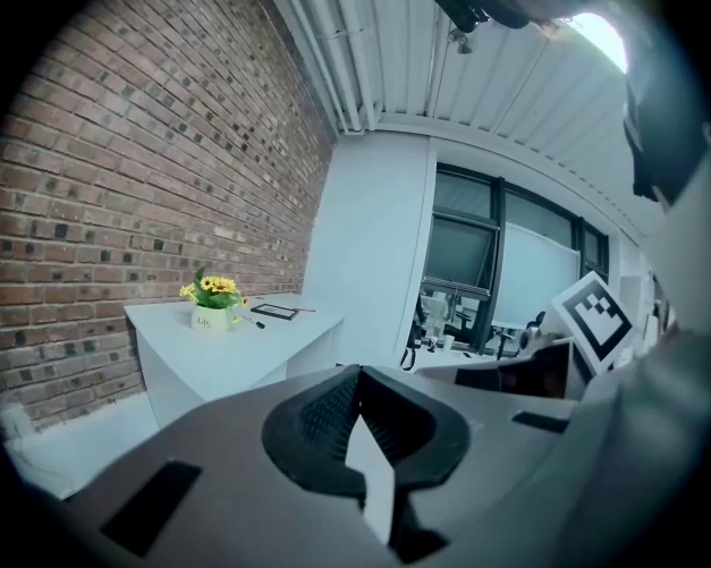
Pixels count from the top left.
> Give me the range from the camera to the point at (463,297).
1818 mm
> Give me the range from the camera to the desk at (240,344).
434 mm
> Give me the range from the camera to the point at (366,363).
1634 mm
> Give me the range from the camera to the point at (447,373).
120 mm
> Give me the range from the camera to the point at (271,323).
656 mm
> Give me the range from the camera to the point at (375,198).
1622 mm
